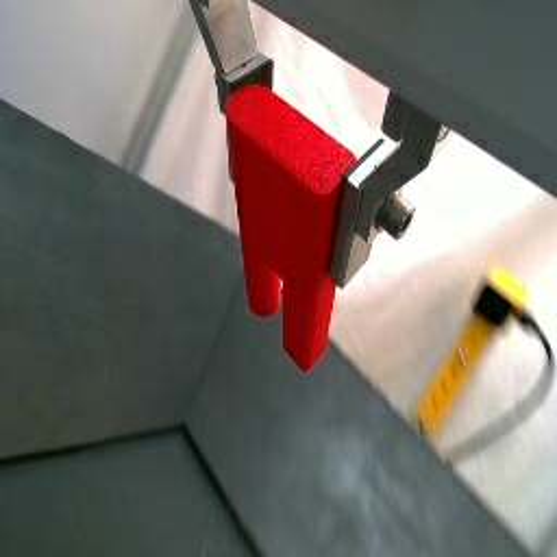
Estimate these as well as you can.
Seen from the camera, point (x=131, y=534) lies at a depth of 0.27 m.
Seen from the camera, point (x=388, y=421) lies at a depth of 0.41 m.
Seen from the camera, point (x=418, y=290) lies at a depth of 0.50 m.
Seen from the camera, point (x=142, y=85) lies at a depth of 0.83 m.
